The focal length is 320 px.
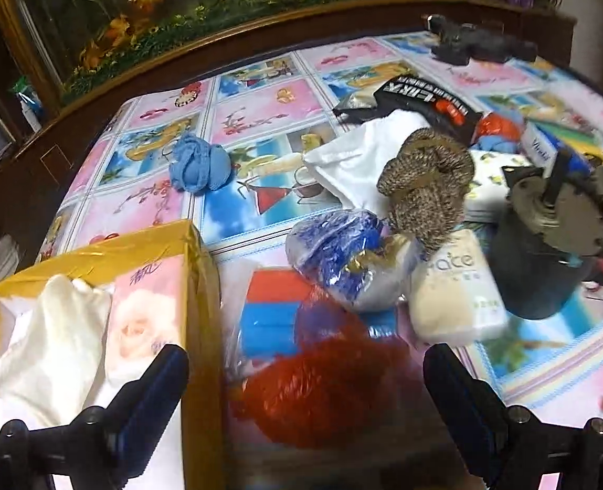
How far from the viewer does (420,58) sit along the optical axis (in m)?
0.404

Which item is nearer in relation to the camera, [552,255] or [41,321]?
[552,255]

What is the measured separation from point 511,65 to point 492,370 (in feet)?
1.539

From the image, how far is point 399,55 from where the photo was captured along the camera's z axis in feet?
1.379

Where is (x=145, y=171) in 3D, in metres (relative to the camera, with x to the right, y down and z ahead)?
(-0.177, -0.085, 0.333)

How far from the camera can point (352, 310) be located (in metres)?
0.123

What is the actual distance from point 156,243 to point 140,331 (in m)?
0.059

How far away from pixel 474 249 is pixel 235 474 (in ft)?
0.550

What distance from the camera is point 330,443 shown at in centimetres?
12.8

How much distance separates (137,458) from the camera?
6.3 centimetres

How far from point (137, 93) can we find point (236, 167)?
3.621ft

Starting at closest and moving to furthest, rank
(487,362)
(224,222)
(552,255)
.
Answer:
(552,255), (487,362), (224,222)

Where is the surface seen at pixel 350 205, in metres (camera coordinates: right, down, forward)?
(0.031, -0.025, 0.202)

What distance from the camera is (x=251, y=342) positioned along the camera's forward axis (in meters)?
0.158

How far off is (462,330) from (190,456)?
0.426 ft

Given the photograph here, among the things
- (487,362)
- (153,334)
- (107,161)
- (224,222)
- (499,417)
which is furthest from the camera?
(107,161)

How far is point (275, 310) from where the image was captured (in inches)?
6.42

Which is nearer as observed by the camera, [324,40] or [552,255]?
[552,255]

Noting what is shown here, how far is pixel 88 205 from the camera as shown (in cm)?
30.8

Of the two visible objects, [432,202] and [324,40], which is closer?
[432,202]

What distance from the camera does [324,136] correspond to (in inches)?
11.48

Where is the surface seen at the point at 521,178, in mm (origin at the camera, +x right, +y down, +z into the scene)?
(112, -35, 135)

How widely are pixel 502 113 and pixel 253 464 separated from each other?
369 millimetres
